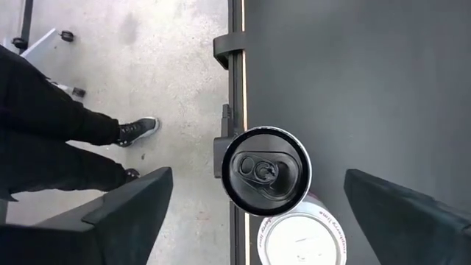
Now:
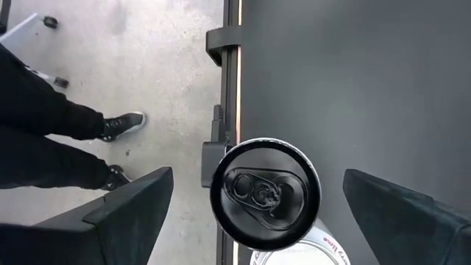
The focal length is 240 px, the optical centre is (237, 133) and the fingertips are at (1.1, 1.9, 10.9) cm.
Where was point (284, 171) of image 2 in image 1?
[280, 152]
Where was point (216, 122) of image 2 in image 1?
[225, 119]
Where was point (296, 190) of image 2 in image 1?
[291, 167]
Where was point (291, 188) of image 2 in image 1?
[287, 165]
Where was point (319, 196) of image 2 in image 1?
[309, 170]
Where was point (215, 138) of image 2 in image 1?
[224, 133]
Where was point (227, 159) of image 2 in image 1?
[233, 144]
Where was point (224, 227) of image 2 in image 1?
[233, 200]
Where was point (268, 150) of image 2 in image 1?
[266, 136]
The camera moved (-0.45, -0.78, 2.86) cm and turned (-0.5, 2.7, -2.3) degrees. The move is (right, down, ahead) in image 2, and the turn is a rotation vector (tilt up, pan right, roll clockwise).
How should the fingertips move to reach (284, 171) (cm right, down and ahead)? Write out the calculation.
In image 1: (280, 152)
Lens distortion: small
With the camera's turn undone = (280, 152) rotated by (0.5, -2.7, 2.3) degrees = (268, 151)
Parallax in y = 151 - 171 = -20 px
Pixels from centre = 151 - 133 = 18 px
Depth = (focal length × move down - pixels from centre × move ahead) / parallax = (240 × (-0.78) - 18 × 2.86) / (-20) = (-187.2 - 51.48) / (-20) = -238.68 / (-20) = 11.9 cm
Right of the camera = (x - centre x) × depth / focal length = (284 - 237) × 11.9 / 240 = 2.3 cm
Down from the camera = (y - centre y) × depth / focal length = (171 - 133) × 11.9 / 240 = 1.9 cm
Offset = (right, down, depth) - fingertips = (2.3, 1.9, 11.9) - (1.1, 1.9, 10.9) = (1.2, 0.0, 1.0) cm
If I closed now, would that point be between the fingertips? maybe
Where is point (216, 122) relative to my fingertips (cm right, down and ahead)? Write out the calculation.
In image 1: (225, 119)
Lens distortion: small
With the camera's turn undone = (225, 119) rotated by (0.5, -2.7, 2.3) degrees = (214, 116)
Parallax in y = 116 - 122 = -6 px, too small to triangulate
Depth ≈ 26.2 cm
Right of the camera = (x - centre x) × depth / focal length = (216 - 237) × 26.2 / 240 = -2.3 cm
Down from the camera = (y - centre y) × depth / focal length = (122 - 133) × 26.2 / 240 = -1.2 cm
Offset = (right, down, depth) - fingertips = (-2.3, -1.2, 26.2) - (1.1, 1.9, 10.9) = (-3.4, -3.1, 15.3) cm
If I closed now, would that point be between the fingertips? no
